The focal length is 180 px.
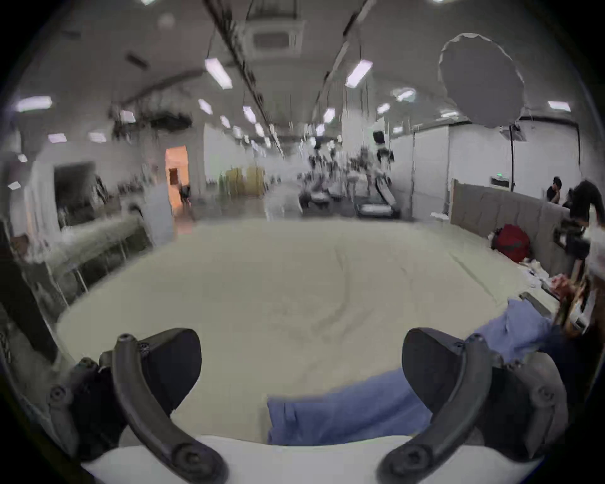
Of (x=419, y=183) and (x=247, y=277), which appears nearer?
(x=247, y=277)

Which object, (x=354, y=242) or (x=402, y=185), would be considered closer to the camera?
(x=354, y=242)

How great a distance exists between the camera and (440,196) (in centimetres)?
234.2

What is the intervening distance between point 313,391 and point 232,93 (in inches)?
322.83

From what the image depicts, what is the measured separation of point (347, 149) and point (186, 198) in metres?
6.325

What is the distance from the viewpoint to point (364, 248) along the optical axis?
0.699 metres

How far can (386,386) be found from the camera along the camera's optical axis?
0.596 feet

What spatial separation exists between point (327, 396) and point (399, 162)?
173.74 inches

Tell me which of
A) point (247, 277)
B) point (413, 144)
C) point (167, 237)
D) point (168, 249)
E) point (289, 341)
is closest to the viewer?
point (289, 341)

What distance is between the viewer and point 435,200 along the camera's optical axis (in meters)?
2.495

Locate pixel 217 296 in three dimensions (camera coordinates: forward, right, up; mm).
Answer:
(407, -215, -136)

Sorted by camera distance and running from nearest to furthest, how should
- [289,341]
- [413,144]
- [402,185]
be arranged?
1. [289,341]
2. [413,144]
3. [402,185]

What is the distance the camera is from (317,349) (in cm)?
26.8

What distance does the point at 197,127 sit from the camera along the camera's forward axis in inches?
204.45

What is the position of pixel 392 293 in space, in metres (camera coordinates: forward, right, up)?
(0.404, 0.226, -0.128)

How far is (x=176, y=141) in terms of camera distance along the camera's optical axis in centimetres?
529.3

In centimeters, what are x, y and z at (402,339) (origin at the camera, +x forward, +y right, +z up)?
(26.5, 18.3, -17.9)

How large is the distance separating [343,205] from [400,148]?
206.0cm

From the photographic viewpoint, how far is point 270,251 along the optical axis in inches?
26.57

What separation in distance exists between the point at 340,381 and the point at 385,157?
278.3 cm

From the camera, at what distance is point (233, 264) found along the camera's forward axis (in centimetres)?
57.5

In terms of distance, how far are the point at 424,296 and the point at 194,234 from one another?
3.613 feet

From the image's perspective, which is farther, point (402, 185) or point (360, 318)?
point (402, 185)
